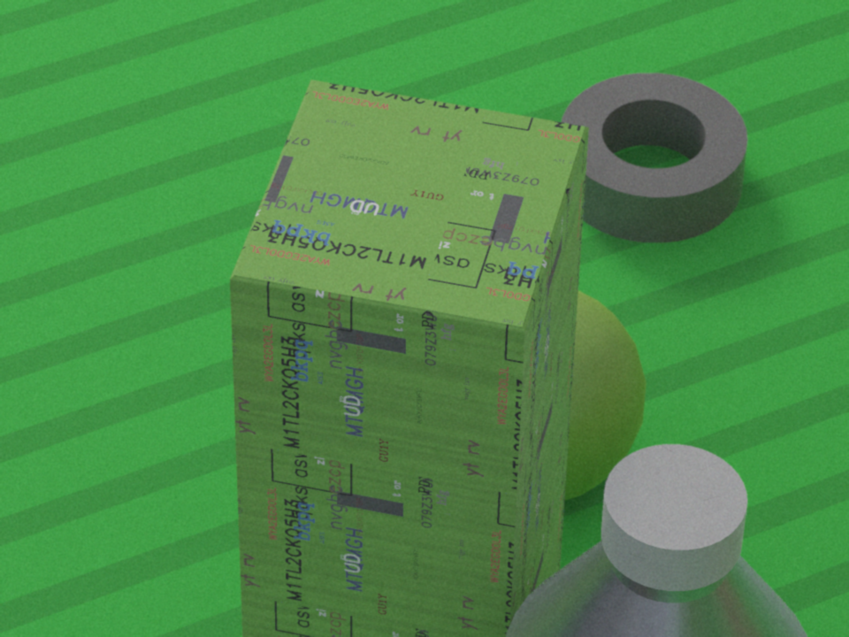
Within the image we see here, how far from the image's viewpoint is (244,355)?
0.742 m

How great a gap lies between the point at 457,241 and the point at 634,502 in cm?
7.2

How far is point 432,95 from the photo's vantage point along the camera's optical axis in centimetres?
107.6

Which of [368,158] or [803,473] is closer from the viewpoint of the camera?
[368,158]

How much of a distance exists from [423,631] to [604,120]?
286mm

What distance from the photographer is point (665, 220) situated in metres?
1.022

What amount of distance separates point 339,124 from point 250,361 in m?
0.060

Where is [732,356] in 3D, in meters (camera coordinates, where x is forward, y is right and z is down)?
(0.994, 0.091, 0.011)

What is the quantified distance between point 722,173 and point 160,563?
0.712 feet

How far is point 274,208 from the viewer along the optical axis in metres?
0.742

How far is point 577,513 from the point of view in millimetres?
949

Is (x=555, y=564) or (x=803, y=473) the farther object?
(x=803, y=473)

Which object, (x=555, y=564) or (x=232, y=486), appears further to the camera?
(x=232, y=486)

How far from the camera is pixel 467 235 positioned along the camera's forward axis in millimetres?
736

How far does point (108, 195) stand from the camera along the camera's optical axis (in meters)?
1.040

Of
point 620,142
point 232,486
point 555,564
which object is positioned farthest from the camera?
point 620,142

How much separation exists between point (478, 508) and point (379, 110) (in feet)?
0.305

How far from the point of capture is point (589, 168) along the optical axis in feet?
3.358

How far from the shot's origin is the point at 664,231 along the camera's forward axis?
1025 millimetres

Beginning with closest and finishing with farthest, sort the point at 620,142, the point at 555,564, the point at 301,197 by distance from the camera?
the point at 301,197 → the point at 555,564 → the point at 620,142

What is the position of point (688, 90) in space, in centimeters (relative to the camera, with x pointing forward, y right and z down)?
(105.0, 8.2, -7.1)

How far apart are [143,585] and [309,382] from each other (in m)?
0.201

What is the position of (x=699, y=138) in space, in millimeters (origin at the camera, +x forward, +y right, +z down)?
(1044, 85, -56)
